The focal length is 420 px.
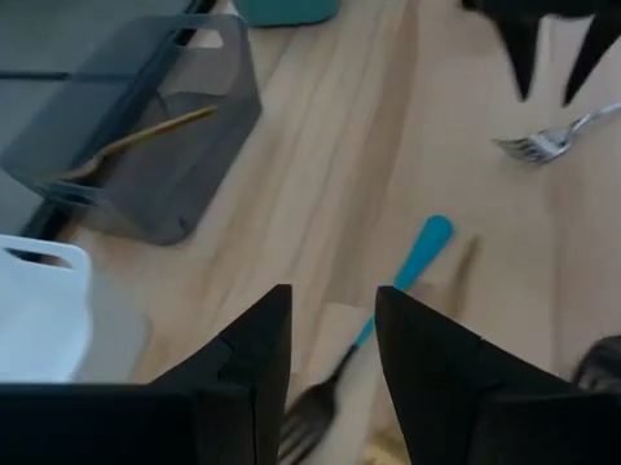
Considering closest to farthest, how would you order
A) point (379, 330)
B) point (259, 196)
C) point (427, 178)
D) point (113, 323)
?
point (379, 330) < point (113, 323) < point (427, 178) < point (259, 196)

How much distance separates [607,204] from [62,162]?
42.5 centimetres

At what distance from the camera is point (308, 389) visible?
0.250 metres

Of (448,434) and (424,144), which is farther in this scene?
(424,144)

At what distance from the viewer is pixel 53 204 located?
345 mm

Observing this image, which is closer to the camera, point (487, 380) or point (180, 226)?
point (487, 380)

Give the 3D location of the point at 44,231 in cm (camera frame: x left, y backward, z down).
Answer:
(22.7, -35.1, -0.1)

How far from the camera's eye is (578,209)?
0.282m

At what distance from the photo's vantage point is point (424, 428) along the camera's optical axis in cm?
7.7

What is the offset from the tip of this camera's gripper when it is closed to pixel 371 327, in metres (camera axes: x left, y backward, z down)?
(-0.031, -0.155, 0.040)

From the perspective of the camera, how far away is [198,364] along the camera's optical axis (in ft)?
0.210

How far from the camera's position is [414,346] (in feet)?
0.262

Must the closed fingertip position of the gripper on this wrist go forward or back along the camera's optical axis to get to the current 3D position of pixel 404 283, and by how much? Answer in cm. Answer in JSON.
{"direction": "forward", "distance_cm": 16.6}

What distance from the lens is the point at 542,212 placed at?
28.6 cm

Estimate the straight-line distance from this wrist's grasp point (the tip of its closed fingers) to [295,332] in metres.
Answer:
0.170

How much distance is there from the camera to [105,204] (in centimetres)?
28.3

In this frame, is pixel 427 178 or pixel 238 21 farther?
pixel 238 21

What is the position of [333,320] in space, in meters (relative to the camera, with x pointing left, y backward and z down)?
(-0.015, -0.273, 0.058)

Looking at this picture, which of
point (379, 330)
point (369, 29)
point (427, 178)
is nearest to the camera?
point (379, 330)

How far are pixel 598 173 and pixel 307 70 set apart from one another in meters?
0.272

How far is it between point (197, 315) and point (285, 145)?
167 mm

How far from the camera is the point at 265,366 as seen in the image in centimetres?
6.6

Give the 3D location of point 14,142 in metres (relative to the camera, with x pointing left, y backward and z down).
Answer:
(0.227, -0.315, -0.069)

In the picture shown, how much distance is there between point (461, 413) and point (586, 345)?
0.220 metres

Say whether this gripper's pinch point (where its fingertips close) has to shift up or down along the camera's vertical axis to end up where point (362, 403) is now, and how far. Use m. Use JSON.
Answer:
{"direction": "down", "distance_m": 0.079}

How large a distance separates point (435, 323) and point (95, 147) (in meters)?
0.398

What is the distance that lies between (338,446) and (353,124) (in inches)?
10.06
